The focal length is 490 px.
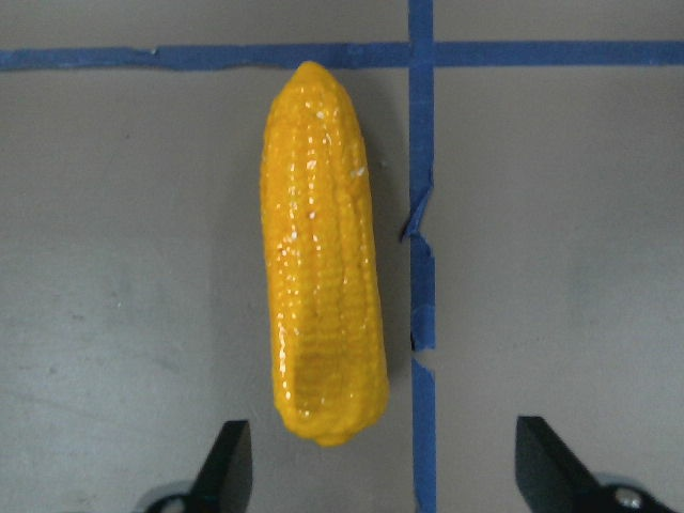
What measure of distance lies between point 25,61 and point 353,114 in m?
0.136

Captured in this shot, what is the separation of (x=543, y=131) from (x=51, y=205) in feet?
0.663

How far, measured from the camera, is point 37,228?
0.202 metres

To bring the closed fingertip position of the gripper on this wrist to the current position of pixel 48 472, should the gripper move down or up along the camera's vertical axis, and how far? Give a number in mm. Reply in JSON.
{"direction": "down", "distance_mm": 34}

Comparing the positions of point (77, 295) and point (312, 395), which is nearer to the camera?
point (312, 395)

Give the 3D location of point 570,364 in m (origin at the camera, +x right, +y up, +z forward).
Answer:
(0.094, -0.047, 0.208)

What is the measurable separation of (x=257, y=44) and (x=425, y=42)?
2.64 inches

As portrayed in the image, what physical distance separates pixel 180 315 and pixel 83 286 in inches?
1.62

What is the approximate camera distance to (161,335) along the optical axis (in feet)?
0.676

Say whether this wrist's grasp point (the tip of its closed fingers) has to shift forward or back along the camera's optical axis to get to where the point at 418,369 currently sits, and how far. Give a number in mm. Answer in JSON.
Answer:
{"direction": "forward", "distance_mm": 48}

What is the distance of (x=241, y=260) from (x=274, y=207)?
45 mm

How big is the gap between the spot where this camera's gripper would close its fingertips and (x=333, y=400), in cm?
2.0

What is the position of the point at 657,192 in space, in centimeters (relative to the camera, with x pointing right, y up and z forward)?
(12.7, 2.5, 20.3)

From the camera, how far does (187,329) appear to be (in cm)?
20.6

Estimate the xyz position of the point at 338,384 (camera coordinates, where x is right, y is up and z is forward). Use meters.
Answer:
(-0.003, -0.044, 0.166)

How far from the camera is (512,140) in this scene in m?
0.200

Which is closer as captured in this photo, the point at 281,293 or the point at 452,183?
the point at 281,293

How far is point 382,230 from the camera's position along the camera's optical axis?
7.95 inches

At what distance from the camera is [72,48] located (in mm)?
196

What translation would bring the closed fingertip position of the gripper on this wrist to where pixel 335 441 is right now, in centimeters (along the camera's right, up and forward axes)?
(-1.6, -0.8, 1.9)

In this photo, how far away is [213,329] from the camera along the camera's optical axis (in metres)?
0.206

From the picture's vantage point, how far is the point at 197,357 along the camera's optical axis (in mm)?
207

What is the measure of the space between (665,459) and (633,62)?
16.8 centimetres

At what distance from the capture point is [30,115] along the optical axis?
0.198 meters

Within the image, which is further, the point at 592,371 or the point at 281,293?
the point at 592,371
